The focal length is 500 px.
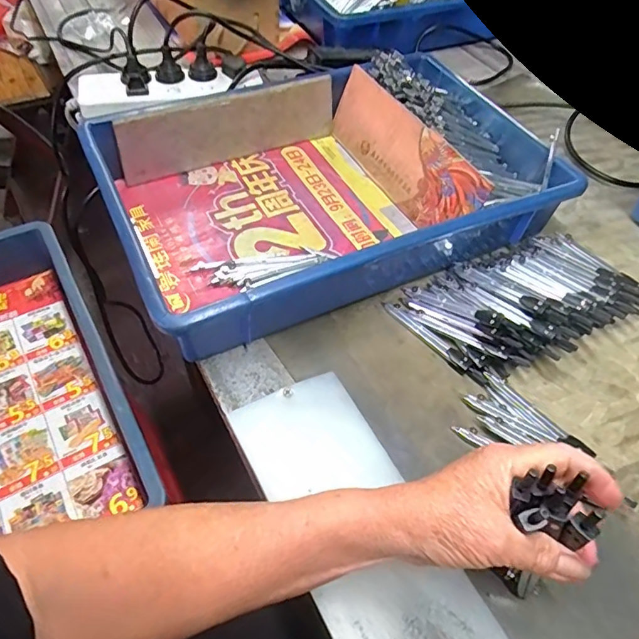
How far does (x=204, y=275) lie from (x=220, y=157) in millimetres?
171

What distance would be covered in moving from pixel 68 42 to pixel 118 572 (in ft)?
2.366

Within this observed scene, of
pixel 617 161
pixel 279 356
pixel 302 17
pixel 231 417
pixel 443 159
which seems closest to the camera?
pixel 231 417

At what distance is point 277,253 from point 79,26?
526 millimetres

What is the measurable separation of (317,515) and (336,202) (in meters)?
0.358

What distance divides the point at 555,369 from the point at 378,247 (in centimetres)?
18.9

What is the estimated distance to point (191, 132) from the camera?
52.0 cm

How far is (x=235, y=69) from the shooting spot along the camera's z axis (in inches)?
24.25

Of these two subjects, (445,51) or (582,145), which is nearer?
(582,145)

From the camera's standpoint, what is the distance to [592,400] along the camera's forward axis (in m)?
0.419

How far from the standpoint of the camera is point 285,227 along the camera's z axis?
51.3 cm

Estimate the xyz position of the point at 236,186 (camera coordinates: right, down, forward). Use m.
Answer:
(-0.090, -0.145, 0.542)

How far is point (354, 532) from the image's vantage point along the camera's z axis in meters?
0.268

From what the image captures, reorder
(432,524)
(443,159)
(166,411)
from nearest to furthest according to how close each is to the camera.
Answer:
(432,524) → (443,159) → (166,411)

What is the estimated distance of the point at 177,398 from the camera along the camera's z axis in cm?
110.7

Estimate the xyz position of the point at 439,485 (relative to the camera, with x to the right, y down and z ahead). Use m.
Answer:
(0.066, 0.091, 0.274)

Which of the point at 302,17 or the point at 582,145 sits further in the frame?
the point at 302,17

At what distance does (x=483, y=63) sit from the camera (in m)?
0.733

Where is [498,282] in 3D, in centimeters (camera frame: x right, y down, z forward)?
(16.2, -3.3, 45.3)

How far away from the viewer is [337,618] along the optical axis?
30.3cm

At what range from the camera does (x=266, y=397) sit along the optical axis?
0.395 m

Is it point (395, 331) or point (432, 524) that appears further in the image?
point (395, 331)

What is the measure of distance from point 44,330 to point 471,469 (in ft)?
1.804
